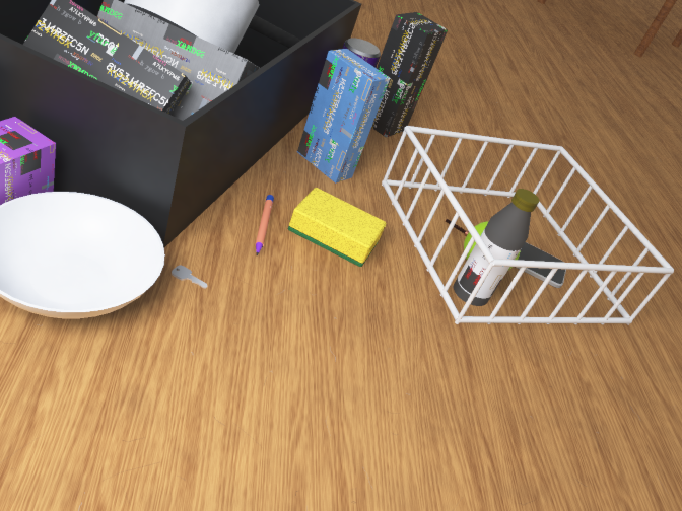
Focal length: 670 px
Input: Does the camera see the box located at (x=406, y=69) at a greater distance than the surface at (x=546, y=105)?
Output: no
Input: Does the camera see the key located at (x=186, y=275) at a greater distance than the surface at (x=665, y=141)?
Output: no
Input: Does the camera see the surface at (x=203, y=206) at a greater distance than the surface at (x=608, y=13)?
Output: no
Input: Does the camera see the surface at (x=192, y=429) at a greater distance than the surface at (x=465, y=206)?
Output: no
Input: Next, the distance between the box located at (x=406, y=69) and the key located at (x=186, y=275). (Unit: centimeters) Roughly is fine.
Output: 56cm
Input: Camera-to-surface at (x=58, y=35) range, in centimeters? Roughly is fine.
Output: 80cm
